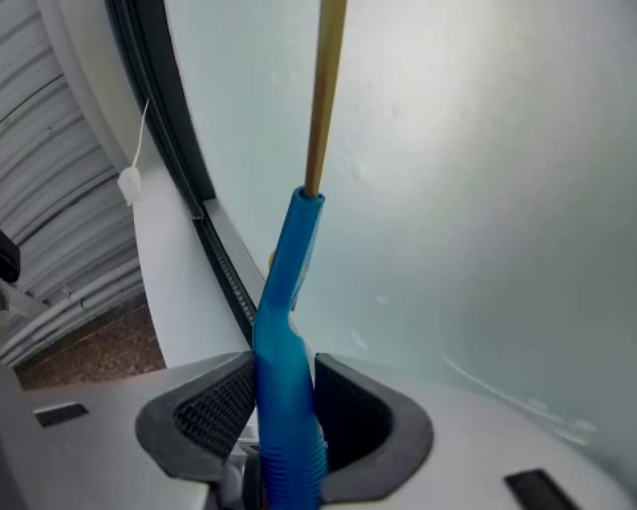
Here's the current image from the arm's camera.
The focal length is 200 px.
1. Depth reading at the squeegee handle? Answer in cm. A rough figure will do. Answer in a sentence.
The camera is separated from the squeegee handle by 8 cm.
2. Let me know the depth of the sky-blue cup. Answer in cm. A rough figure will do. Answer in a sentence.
I can't find the sky-blue cup in this picture.
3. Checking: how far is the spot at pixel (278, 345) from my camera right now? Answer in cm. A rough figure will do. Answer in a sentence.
Relative to the camera, the spot at pixel (278, 345) sits at a depth of 8 cm.
